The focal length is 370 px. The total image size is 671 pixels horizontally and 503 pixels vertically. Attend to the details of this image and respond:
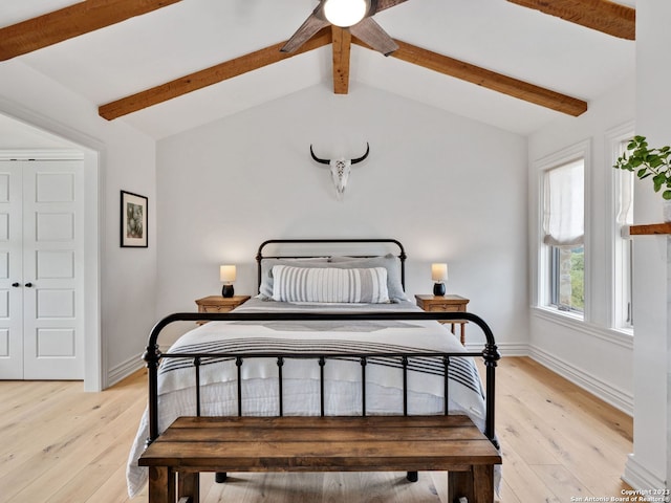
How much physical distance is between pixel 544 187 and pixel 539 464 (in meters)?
2.93

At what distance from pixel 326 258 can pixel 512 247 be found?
7.12 ft

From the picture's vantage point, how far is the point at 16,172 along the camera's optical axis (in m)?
3.54

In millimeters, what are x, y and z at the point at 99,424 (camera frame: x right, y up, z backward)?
(-1686, -1237, -2672)

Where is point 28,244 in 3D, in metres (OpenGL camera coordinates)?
(-2.92, 0.06, -3.57)

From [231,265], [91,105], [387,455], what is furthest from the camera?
[231,265]

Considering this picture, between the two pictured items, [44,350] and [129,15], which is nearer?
[129,15]

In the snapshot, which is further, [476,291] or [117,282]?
[476,291]

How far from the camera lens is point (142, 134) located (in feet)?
13.3

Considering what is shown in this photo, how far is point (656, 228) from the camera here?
5.50 feet

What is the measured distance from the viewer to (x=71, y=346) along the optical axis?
3.57 metres

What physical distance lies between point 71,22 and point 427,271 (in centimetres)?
374

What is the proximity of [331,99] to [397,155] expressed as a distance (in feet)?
3.33

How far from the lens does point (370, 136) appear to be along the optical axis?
4.35m

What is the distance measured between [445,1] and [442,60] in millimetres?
744

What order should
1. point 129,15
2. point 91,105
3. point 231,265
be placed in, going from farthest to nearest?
point 231,265
point 91,105
point 129,15

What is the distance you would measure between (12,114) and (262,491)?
2.78 m

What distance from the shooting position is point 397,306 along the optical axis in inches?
126

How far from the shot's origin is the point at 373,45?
253 centimetres

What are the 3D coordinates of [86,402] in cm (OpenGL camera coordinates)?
(-203, -124, -306)

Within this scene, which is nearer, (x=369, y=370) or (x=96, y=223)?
(x=369, y=370)

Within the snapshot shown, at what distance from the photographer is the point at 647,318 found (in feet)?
6.22

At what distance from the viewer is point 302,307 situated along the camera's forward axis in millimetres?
3135
